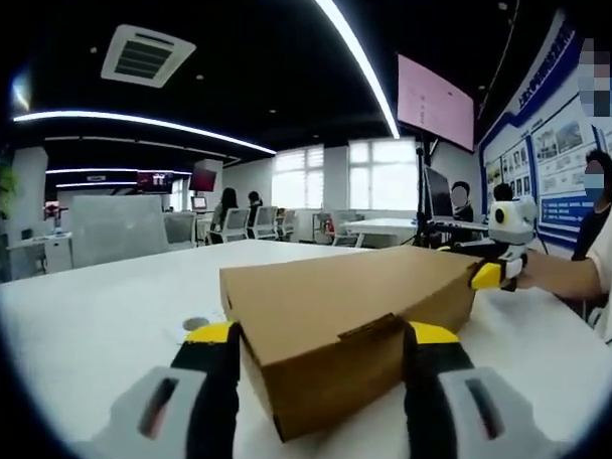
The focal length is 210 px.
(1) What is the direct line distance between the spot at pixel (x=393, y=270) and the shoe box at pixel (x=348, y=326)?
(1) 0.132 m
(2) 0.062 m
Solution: 1
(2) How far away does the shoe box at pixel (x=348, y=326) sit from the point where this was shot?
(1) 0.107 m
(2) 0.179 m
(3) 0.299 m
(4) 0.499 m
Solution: 1
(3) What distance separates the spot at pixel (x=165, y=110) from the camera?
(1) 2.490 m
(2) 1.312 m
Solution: 1
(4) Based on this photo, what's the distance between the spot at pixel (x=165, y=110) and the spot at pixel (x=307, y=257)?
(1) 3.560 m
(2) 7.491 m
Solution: 1
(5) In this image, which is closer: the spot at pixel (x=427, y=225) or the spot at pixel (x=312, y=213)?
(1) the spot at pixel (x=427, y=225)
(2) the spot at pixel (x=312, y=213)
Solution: 1
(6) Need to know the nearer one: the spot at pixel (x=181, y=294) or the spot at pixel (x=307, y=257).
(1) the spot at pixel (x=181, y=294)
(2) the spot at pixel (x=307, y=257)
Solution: 1
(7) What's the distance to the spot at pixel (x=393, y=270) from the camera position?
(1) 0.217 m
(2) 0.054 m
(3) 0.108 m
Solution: 1
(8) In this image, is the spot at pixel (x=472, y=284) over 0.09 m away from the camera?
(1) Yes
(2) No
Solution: 1
